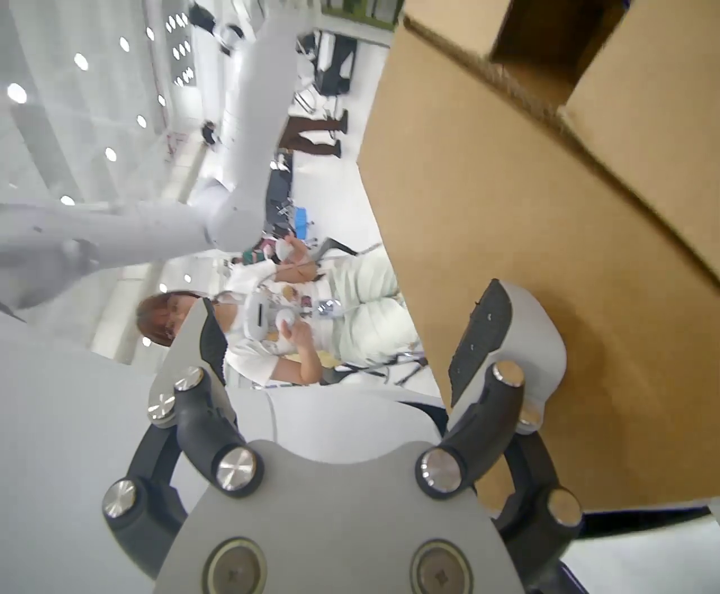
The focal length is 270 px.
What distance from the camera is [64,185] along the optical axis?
12.443 ft

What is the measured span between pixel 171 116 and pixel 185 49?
1.333 meters

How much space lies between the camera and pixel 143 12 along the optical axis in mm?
4396

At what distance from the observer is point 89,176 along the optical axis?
13.667 feet

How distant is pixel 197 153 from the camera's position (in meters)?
5.658

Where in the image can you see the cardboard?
[506, 196]

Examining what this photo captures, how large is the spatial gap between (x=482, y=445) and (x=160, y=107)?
7.779 metres

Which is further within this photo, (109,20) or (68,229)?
(109,20)

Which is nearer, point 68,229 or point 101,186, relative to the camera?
point 68,229

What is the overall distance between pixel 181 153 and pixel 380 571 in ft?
24.089

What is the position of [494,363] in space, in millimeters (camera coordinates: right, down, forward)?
(41, 21, 74)

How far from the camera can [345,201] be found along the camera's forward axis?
2806 millimetres

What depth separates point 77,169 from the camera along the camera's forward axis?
155.51 inches

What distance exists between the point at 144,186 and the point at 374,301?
20.990 ft

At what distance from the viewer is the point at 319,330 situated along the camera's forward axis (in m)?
0.991

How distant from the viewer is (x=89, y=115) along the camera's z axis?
3.959 metres

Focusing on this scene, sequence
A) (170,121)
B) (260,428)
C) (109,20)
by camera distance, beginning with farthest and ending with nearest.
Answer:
1. (170,121)
2. (109,20)
3. (260,428)

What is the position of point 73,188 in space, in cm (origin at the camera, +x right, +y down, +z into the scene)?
(-433.2, -156.0, 393.7)
